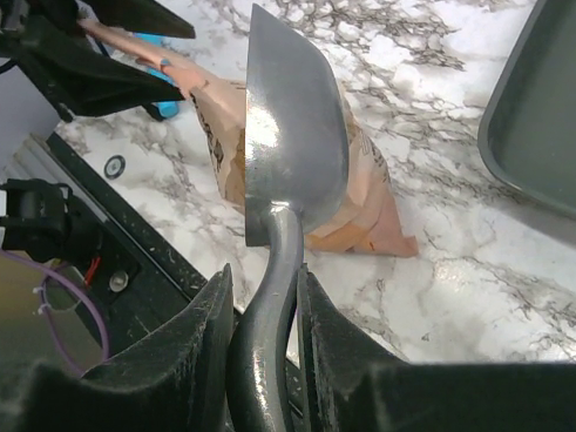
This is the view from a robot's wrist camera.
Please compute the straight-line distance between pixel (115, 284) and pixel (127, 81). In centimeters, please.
~37.1 cm
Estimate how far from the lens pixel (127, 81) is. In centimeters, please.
~32.7 cm
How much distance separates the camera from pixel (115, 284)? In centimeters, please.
~62.3 cm
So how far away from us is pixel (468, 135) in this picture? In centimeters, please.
~49.8 cm
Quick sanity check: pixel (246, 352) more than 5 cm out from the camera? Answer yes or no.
yes
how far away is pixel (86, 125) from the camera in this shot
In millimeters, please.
~766 mm
